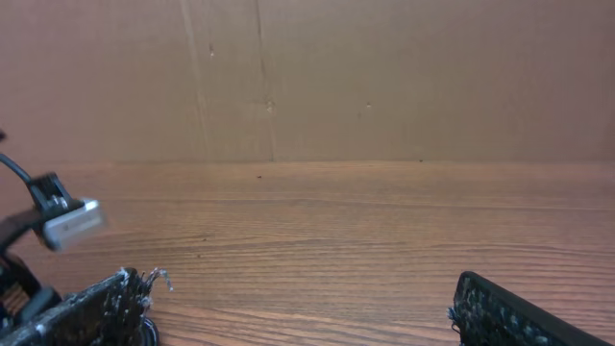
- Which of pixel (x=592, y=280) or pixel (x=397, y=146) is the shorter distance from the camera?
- pixel (x=592, y=280)
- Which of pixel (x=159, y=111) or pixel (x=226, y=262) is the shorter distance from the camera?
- pixel (x=226, y=262)
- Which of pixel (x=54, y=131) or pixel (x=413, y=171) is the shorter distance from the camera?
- pixel (x=413, y=171)
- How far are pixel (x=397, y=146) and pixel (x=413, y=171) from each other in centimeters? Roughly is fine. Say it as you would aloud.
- six centimetres
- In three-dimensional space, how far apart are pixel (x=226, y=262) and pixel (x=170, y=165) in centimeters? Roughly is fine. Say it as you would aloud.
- thirty-eight centimetres
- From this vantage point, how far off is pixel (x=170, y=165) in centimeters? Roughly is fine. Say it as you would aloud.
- sixty-eight centimetres
